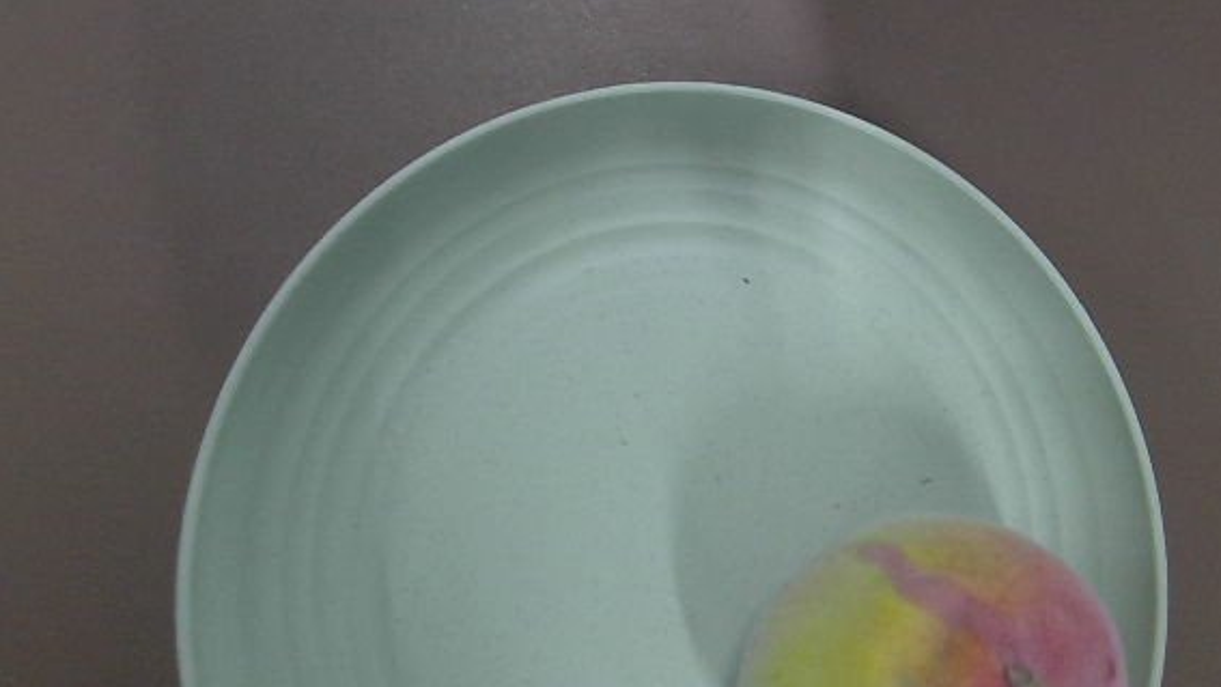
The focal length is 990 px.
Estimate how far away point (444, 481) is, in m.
0.24
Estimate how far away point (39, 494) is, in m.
0.24
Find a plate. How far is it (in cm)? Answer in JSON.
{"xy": [657, 334], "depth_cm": 26.1}
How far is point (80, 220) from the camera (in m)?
0.26
